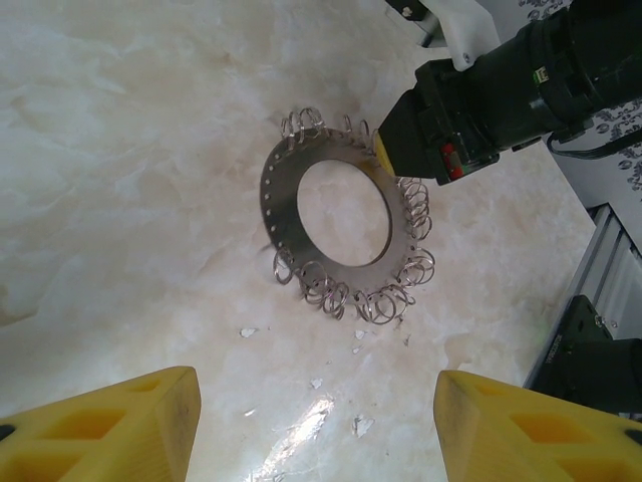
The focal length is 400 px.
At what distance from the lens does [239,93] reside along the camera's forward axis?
0.280 meters

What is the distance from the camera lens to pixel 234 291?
0.768ft

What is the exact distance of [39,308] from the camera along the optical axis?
181mm

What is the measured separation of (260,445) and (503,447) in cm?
18.1

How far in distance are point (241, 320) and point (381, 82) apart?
0.874ft

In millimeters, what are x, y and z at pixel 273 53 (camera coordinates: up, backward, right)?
(150, -310, -32)

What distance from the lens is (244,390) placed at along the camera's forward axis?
21.9 centimetres

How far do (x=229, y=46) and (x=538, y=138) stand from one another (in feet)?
0.716

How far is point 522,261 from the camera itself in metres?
0.407

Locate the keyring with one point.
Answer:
[277,200]

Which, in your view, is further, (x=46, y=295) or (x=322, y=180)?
(x=322, y=180)

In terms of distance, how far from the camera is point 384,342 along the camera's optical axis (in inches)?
11.07

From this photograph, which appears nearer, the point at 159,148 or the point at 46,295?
the point at 46,295

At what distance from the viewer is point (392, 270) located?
306 mm

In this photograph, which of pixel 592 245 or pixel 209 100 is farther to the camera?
pixel 592 245

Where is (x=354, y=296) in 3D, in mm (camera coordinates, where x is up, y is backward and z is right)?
(-37, -279, 28)

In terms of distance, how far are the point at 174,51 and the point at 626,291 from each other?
1.965ft

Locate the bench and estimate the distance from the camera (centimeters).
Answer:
(120, 152), 22.3 centimeters

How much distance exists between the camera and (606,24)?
17.2cm
